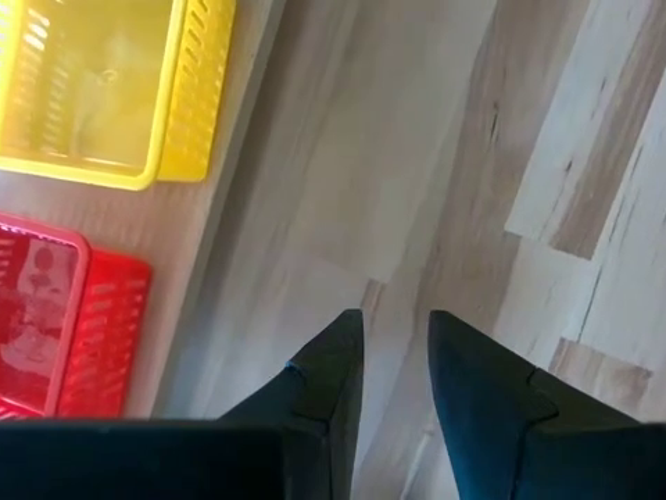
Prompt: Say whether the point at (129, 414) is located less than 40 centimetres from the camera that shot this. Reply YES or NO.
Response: YES.

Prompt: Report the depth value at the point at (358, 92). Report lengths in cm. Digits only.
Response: 25.1

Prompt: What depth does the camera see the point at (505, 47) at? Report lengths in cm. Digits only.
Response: 22.9

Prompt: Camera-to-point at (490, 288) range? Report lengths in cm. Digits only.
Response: 22.7

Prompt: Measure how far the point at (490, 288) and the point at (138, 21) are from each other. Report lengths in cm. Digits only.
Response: 25.0

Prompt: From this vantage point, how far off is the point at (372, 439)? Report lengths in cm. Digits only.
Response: 24.1

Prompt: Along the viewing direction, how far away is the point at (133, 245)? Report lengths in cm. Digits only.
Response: 23.8

